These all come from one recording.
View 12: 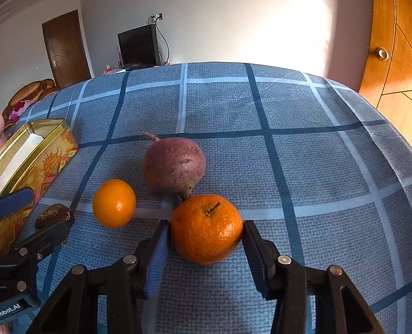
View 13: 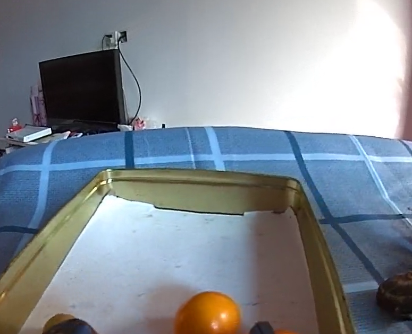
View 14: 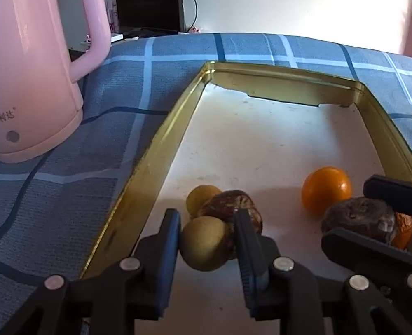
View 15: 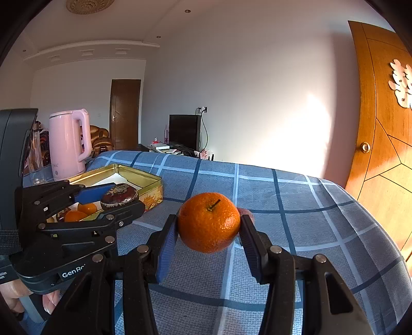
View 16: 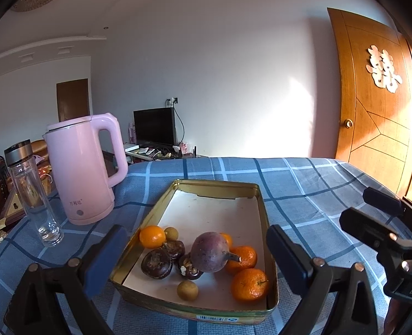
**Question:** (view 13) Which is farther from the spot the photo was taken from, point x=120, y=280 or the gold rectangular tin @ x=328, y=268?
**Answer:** Point x=120, y=280.

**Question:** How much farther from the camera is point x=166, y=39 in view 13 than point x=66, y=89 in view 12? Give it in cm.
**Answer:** 132.4 centimetres.

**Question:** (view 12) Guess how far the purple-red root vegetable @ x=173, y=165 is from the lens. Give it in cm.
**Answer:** 13.1 centimetres.

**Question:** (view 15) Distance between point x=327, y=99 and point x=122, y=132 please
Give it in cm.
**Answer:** 452.5 centimetres.

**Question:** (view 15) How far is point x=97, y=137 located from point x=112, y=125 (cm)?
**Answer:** 69.6 centimetres.

